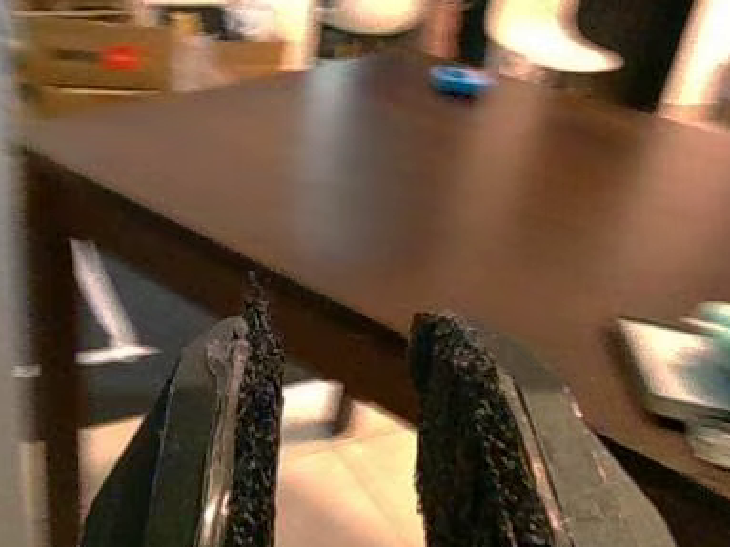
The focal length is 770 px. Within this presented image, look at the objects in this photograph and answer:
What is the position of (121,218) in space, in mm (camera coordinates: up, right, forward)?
(38, -169, 518)

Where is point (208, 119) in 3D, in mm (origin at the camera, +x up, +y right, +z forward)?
(153, -155, 749)

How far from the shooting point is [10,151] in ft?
1.92

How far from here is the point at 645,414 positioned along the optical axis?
14.95 inches

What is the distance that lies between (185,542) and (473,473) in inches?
1.24

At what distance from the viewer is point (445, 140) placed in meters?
0.84

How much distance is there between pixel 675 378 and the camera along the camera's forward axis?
0.41m

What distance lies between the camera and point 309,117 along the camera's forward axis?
32.23 inches

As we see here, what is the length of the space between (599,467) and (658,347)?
14.87 inches

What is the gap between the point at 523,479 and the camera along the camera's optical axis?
77mm

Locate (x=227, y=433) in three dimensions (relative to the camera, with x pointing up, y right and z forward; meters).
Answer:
(-0.017, -0.014, 0.080)

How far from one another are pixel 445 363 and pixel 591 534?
1.14 inches

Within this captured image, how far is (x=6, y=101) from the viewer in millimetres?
570

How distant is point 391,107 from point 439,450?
801 millimetres

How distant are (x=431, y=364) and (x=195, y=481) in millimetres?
38

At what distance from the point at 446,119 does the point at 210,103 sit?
26.4cm

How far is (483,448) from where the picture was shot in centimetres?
8.2

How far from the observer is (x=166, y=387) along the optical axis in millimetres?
86
